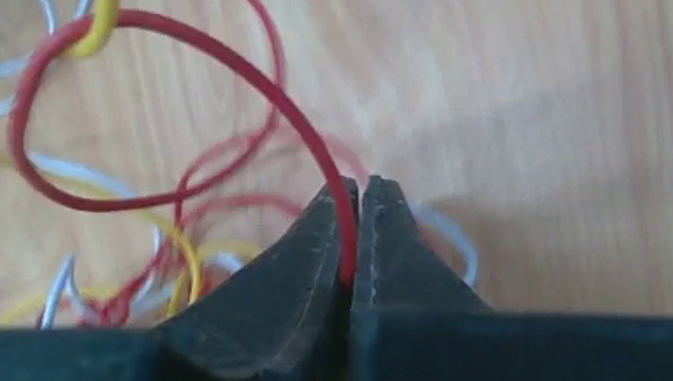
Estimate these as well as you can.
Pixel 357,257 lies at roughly 10.3cm from the camera.
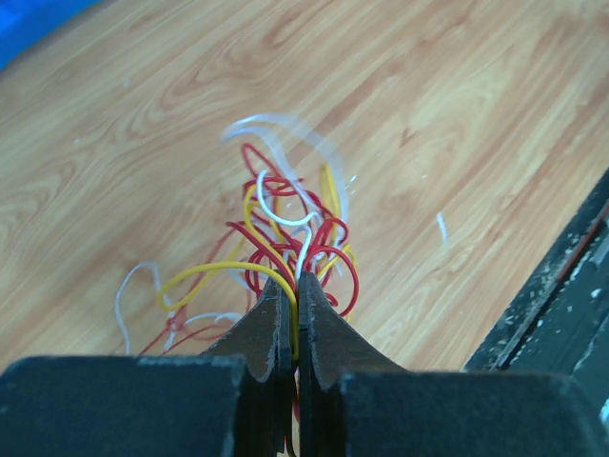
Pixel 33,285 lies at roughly 31.0cm from the camera.
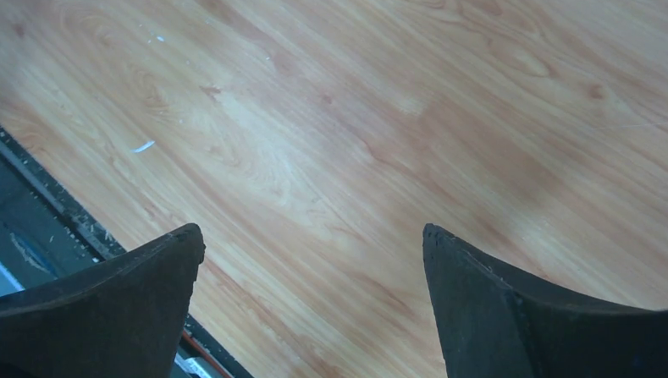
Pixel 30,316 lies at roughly 6.2cm from the camera.
